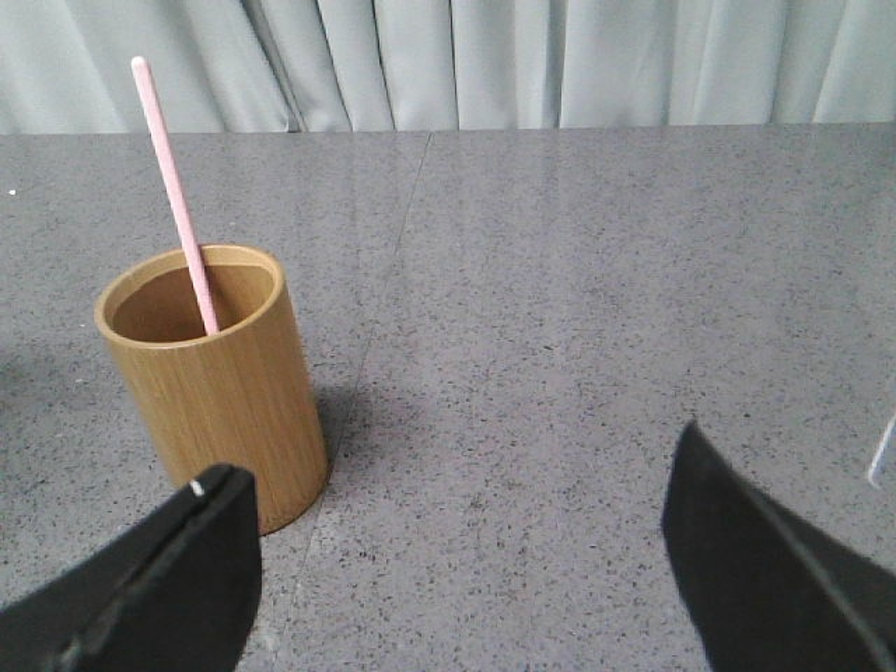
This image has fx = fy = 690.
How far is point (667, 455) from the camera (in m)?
0.39
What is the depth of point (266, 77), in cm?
72.9
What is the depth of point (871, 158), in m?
0.64
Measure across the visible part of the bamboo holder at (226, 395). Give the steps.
Physical size ≈ 14.9 cm
Opposite edges: (168, 252), (294, 517)
Size in pixels = sqrt((294 - 168)^2 + (517 - 252)^2) = 293 px
